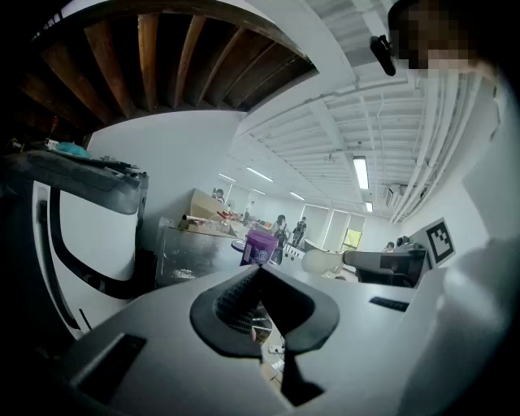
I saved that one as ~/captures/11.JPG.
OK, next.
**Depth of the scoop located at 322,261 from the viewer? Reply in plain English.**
Roughly 0.6 feet.

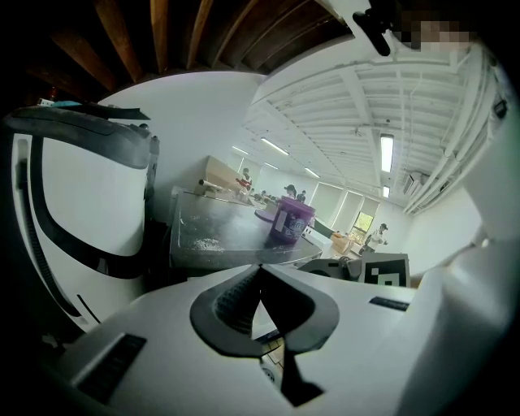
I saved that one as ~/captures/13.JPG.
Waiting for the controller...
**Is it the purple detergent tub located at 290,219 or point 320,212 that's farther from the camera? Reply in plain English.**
I'd go with point 320,212.

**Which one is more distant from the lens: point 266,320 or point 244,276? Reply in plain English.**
It's point 266,320.

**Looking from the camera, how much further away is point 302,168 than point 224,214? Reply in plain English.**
Just about 14.9 feet.

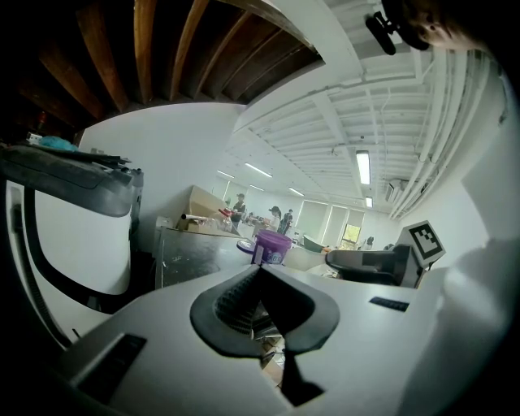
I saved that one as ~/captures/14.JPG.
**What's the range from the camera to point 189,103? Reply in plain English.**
I'd estimate 3.6 feet.

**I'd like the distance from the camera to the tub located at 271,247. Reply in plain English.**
About 1.6 feet.

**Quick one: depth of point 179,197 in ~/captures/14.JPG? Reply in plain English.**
Depth: 4.5 feet.

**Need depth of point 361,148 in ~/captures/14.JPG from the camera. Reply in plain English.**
That's 5.3 feet.

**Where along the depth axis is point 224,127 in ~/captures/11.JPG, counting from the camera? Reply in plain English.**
Somewhere near 5.2 feet.

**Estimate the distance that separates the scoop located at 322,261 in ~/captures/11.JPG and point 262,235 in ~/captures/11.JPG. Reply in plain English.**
Best guess: 1.7 feet.

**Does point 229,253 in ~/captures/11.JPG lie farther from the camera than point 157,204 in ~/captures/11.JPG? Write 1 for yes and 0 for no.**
0

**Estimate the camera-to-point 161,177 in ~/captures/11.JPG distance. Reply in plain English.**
The camera is 4.1 feet from point 161,177 in ~/captures/11.JPG.

